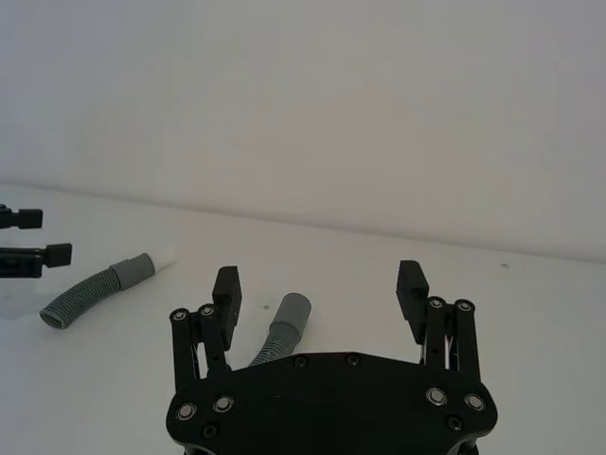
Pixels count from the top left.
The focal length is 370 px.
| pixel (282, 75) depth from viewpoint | 413 millimetres |
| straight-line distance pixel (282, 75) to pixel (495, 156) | 255 millimetres |
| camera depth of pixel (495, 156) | 413 millimetres |
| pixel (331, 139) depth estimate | 442 millimetres |
